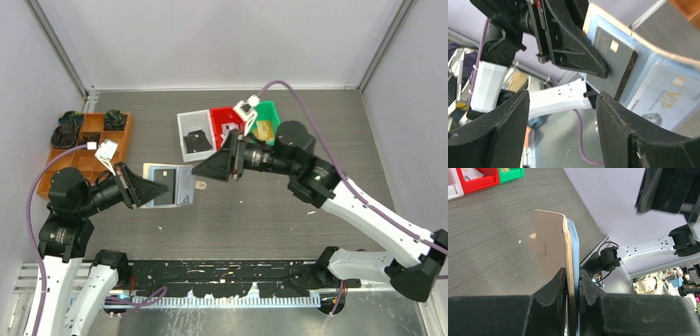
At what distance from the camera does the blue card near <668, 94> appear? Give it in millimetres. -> I'd estimate 219 millimeters.
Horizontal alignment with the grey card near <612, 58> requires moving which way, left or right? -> Easy: right.
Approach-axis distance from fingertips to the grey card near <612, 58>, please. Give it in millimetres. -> 76 millimeters in the pointing direction.
